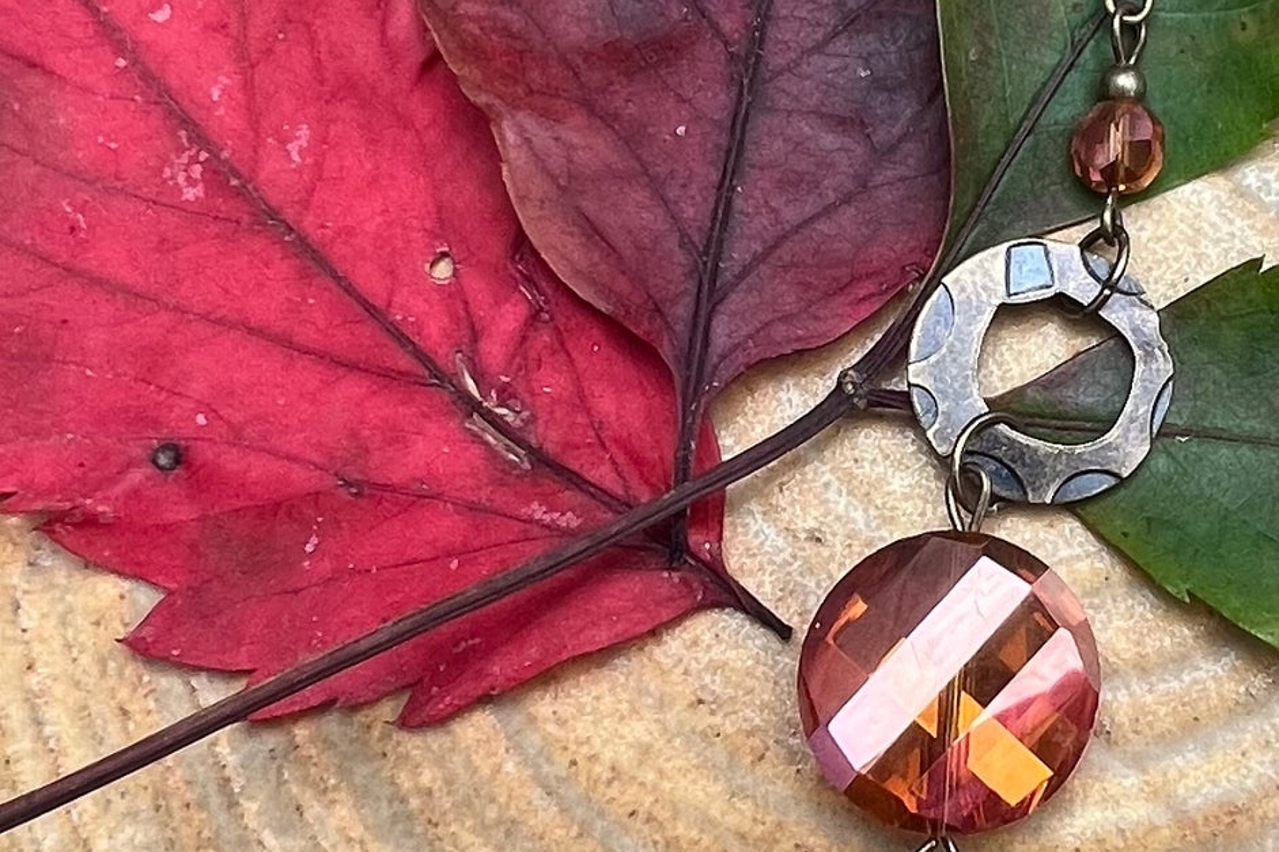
1. gripper aperture needed for the hammered metal washer pendant located at (962, 371)? Report lengths in mm. Reply in plain English.
About 16 mm across.
2. For my lab report, what is the width of the faceted orange crystal bead located at (949, 684)? Report lengths in mm. Reply in plain English.
Roughly 18 mm.
3. Where along the depth axis is the faceted orange crystal bead located at (949, 684), counting from the camera? Report lengths in mm. Reply in plain English.
It's 134 mm away.
4. What's the distance to the hammered metal washer pendant located at (962, 371) from the camera position? Report lengths in mm. Reply in plain English.
About 143 mm.
5. Please tell me the depth of the earring located at (949, 767) as seen from the camera. Report lengths in mm. Reply in plain English.
Maybe 135 mm.
